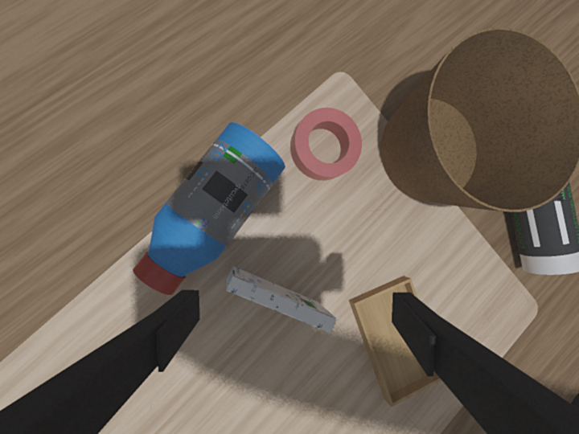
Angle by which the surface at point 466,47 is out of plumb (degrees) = 7
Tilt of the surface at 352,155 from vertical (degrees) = 90
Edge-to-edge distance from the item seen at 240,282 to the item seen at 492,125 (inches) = 4.2
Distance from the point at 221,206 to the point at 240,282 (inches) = 1.9
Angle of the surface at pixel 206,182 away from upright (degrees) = 68
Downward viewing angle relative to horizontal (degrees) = 79
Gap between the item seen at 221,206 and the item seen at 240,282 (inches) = 0.5
